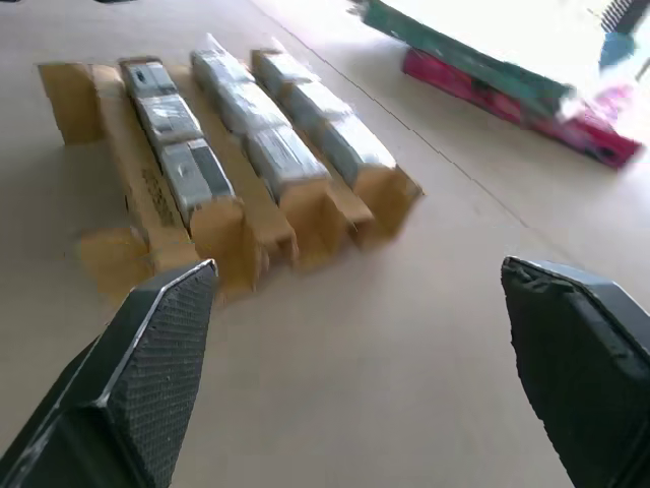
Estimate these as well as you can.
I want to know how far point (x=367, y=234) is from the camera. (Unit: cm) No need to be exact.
23 cm
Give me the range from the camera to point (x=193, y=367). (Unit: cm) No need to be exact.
8 cm
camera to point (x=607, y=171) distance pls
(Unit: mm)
359 mm
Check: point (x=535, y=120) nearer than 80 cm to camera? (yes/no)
yes
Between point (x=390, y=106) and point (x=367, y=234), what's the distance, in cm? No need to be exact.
19 cm
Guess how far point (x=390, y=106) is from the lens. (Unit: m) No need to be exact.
0.38 m
